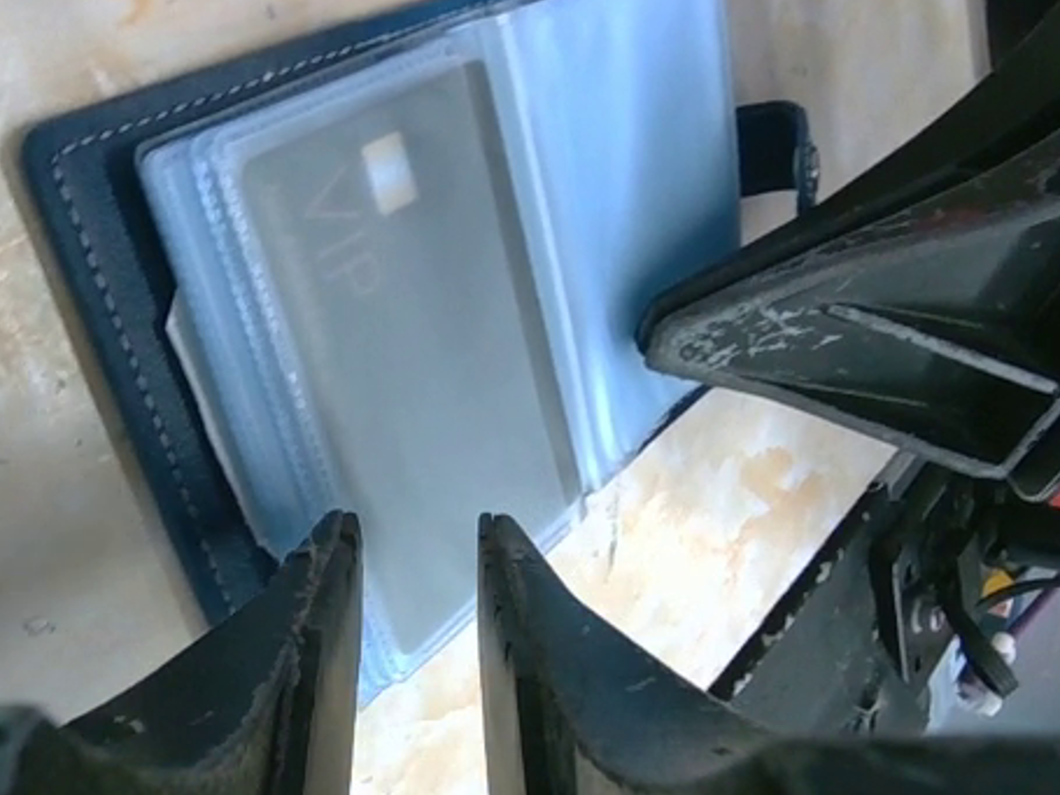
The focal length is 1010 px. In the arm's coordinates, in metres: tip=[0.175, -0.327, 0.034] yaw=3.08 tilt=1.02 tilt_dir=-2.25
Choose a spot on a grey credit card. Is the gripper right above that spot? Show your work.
Grey credit card: pixel (415, 364)
Going straight down, the gripper lands at: (361, 525)
Error right in the image ≈ 0.011 m
Error up in the image ≈ 0.025 m
Image right, in the arm's axes = (cos(yaw), sin(yaw)) = (cos(3.08), sin(3.08)) = (-0.998, 0.062)
Image up, in the arm's axes = (-sin(yaw), cos(yaw)) = (-0.062, -0.998)
Move = error right × image right + error up × image up = 0.011 × (-0.998, 0.062) + 0.025 × (-0.062, -0.998) = (-0.013, -0.024) m
Goal = tip + move = (0.175, -0.327) + (-0.013, -0.024) = (0.162, -0.351) m
Distance to move = √((-0.013)² + (-0.024)²) = 0.027 m
Lined up (within 0.02 m)? 0.027 ≥ 0.02, so no
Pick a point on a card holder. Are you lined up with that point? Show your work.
Card holder: pixel (92, 245)
Going straight down, the gripper lands at: (361, 525)
Error right in the image ≈ -0.042 m
Error up in the image ≈ 0.042 m
Image right, in the arm's axes = (cos(yaw), sin(yaw)) = (cos(3.08), sin(3.08)) = (-0.998, 0.062)
Image up, in the arm's axes = (-sin(yaw), cos(yaw)) = (-0.062, -0.998)
Move = error right × image right + error up × image up = -0.042 × (-0.998, 0.062) + 0.042 × (-0.062, -0.998) = (0.039, -0.045) m
Goal = tip + move = (0.175, -0.327) + (0.039, -0.045) = (0.214, -0.372) m
Distance to move = √(0.039² + (-0.045)²) = 0.060 m
Lined up (within 0.02 m)? 0.060 ≥ 0.02, so no
